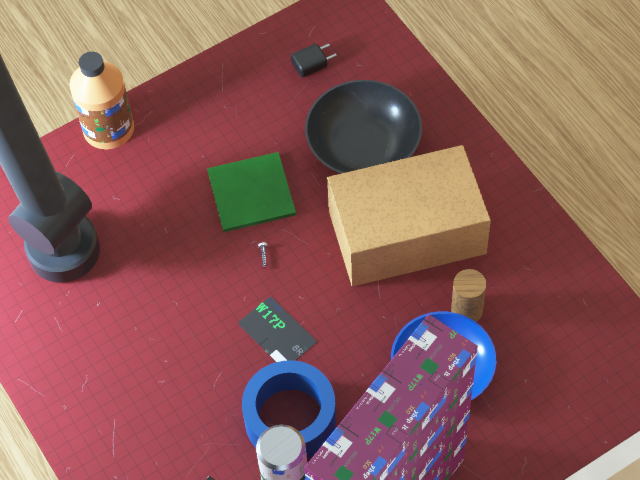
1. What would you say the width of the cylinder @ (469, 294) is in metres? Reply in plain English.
Around 0.04 metres across.
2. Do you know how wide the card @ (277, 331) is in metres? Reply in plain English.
Around 0.05 metres across.
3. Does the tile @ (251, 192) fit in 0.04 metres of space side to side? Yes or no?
No
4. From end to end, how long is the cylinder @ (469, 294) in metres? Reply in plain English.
Roughly 0.06 metres.
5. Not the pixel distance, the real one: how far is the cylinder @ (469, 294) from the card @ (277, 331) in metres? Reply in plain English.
About 0.24 metres, straight-line.
